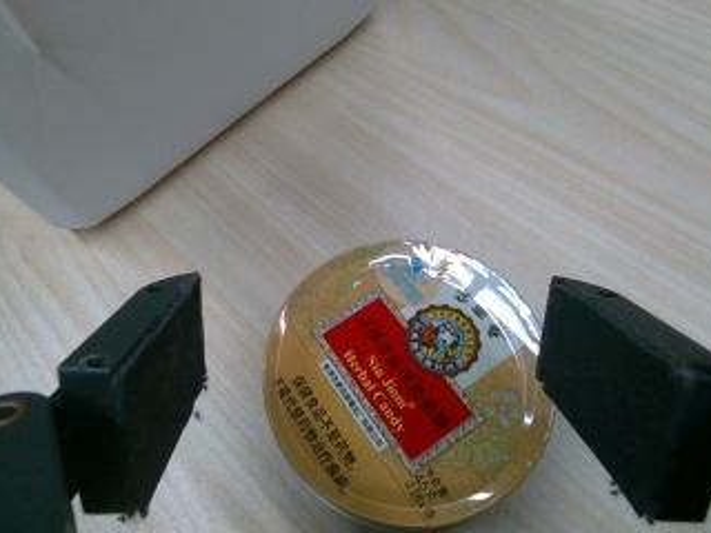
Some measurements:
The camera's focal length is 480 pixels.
Compute the depth of point (x=367, y=498) in camera coordinates.
The distance from the camera to point (x=367, y=498) is 4.1 in.
the depth at the round candy tin at (x=409, y=385)?
Seen from the camera, the round candy tin at (x=409, y=385) lies at a depth of 4.5 in.
Checking: how far is point (x=627, y=332) from my camera right now?
The camera sees point (x=627, y=332) at a depth of 2.9 in.
Which is farther away in this picture, point (x=112, y=194) or point (x=607, y=81)?
Of point (x=112, y=194) and point (x=607, y=81), the more remote from the camera is point (x=607, y=81).
distance from camera to point (x=316, y=147)?
The distance from the camera to point (x=316, y=147) comes out to 7.0 in.
Estimate the camera's range to point (x=616, y=52).
The depth of point (x=616, y=52) is 7.7 in.
Depth reading at point (x=545, y=180)?
Relative to the camera, point (x=545, y=180) sits at a depth of 6.7 in.
Roughly how far is the round candy tin at (x=409, y=385) from point (x=545, y=180) in the actual scene?
Point (x=545, y=180) lies at a distance from the round candy tin at (x=409, y=385) of about 3.7 in.
